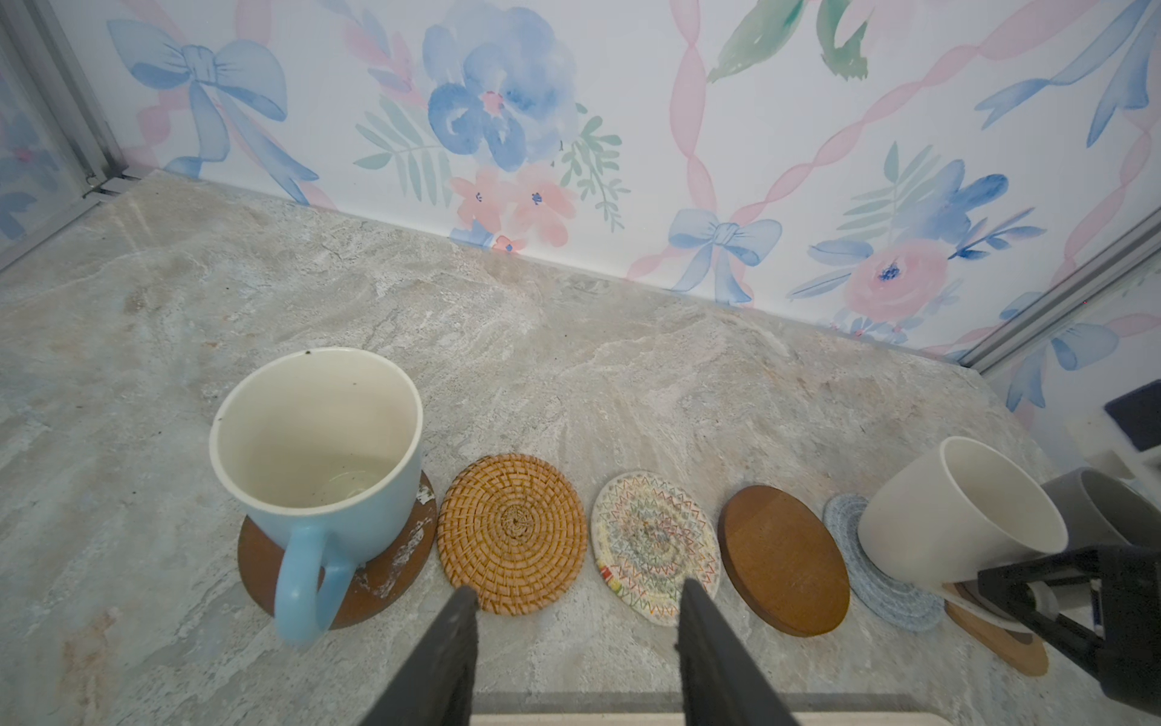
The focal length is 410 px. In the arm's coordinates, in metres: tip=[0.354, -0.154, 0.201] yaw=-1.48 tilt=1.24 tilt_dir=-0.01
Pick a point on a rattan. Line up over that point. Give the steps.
Rattan: at (514, 530)
Spot straight below the gripper: (478, 713)
Gap right in the image ≈ 0.011 m
Gap up in the image ≈ 0.094 m
Image right, in the arm's axes = (cos(yaw), sin(yaw)) = (cos(-1.48), sin(-1.48)) = (0.091, -0.996)
Image up, in the arm's axes = (-sin(yaw), cos(yaw)) = (0.996, 0.091)
Move = gap right * image right + gap up * image up = 0.011 * (0.091, -0.996) + 0.094 * (0.996, 0.091) = (0.095, -0.002) m
New position = tip + move = (0.354, -0.154) + (0.095, -0.002) = (0.449, -0.156) m
Distance to move = sqrt(0.095^2 + (-0.002)^2) = 0.095 m
Lined up before moving (within 0.02 m)? 0.095 >= 0.02, so no
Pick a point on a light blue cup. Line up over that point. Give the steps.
Light blue cup: at (316, 429)
Spot straight below the gripper: (478, 713)
Gap right in the image ≈ -0.114 m
Gap up in the image ≈ 0.110 m
Image right, in the arm's axes = (cos(yaw), sin(yaw)) = (cos(-1.48), sin(-1.48)) = (0.091, -0.996)
Image up, in the arm's axes = (-sin(yaw), cos(yaw)) = (0.996, 0.091)
Move = gap right * image right + gap up * image up = -0.114 * (0.091, -0.996) + 0.110 * (0.996, 0.091) = (0.099, 0.124) m
New position = tip + move = (0.354, -0.154) + (0.099, 0.124) = (0.453, -0.030) m
Distance to move = sqrt(0.099^2 + 0.124^2) = 0.159 m
Lined up before moving (within 0.02 m)? 0.159 >= 0.02, so no
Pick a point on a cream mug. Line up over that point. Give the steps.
Cream mug: at (961, 515)
Spot straight below the gripper: (478, 713)
Gap right in the image ≈ 0.293 m
Gap up in the image ≈ 0.090 m
Image right, in the arm's axes = (cos(yaw), sin(yaw)) = (cos(-1.48), sin(-1.48)) = (0.091, -0.996)
Image up, in the arm's axes = (-sin(yaw), cos(yaw)) = (0.996, 0.091)
Move = gap right * image right + gap up * image up = 0.293 * (0.091, -0.996) + 0.090 * (0.996, 0.091) = (0.116, -0.284) m
New position = tip + move = (0.354, -0.154) + (0.116, -0.284) = (0.470, -0.438) m
Distance to move = sqrt(0.116^2 + (-0.284)^2) = 0.307 m
Lined up before moving (within 0.02 m)? 0.307 >= 0.02, so no
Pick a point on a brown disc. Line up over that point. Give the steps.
Brown disc: at (780, 550)
Spot straight below the gripper: (478, 713)
Gap right in the image ≈ 0.225 m
Gap up in the image ≈ 0.097 m
Image right, in the arm's axes = (cos(yaw), sin(yaw)) = (cos(-1.48), sin(-1.48)) = (0.091, -0.996)
Image up, in the arm's axes = (-sin(yaw), cos(yaw)) = (0.996, 0.091)
Move = gap right * image right + gap up * image up = 0.225 * (0.091, -0.996) + 0.097 * (0.996, 0.091) = (0.117, -0.215) m
New position = tip + move = (0.354, -0.154) + (0.117, -0.215) = (0.471, -0.369) m
Distance to move = sqrt(0.117^2 + (-0.215)^2) = 0.245 m
Lined up before moving (within 0.02 m)? 0.245 >= 0.02, so no
